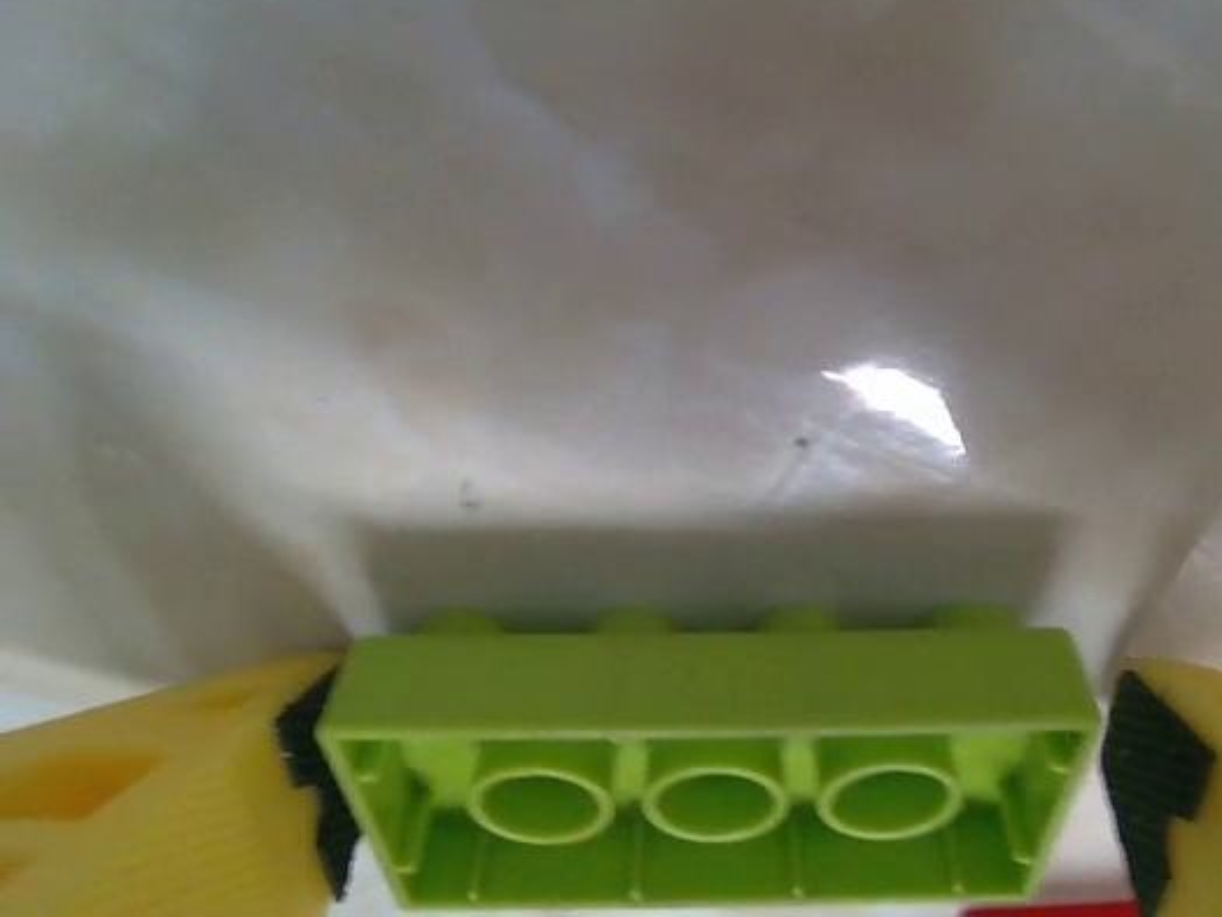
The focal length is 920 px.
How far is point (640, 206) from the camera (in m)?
0.063
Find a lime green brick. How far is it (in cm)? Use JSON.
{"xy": [630, 764], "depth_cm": 8.7}
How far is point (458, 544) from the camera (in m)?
0.082
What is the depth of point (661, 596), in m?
0.086
